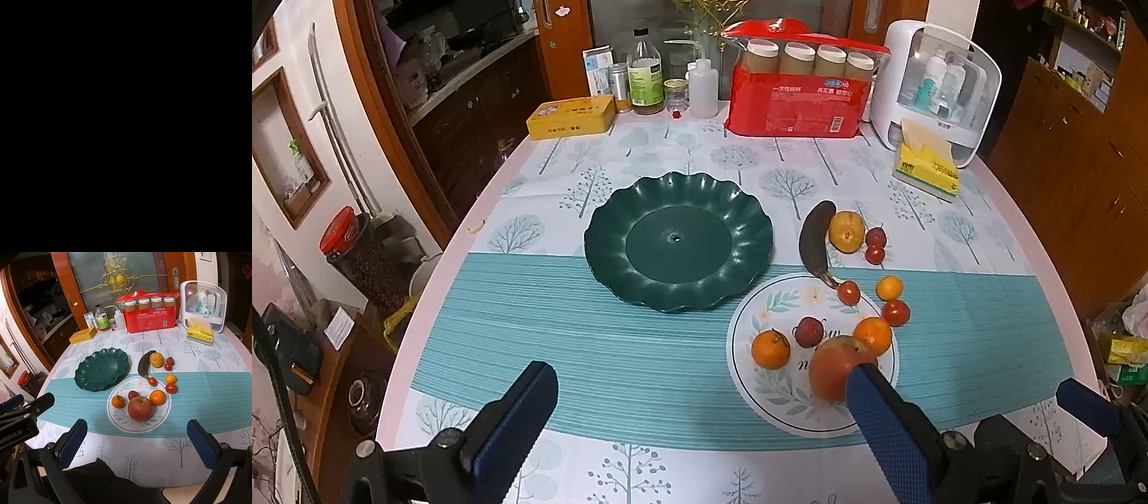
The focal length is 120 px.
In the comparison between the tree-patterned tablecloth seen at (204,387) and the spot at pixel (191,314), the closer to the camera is the tree-patterned tablecloth seen at (204,387).
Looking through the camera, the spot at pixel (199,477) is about 6.7 in away.
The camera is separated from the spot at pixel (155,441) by 10.6 in.
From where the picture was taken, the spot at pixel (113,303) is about 28.7 in away.
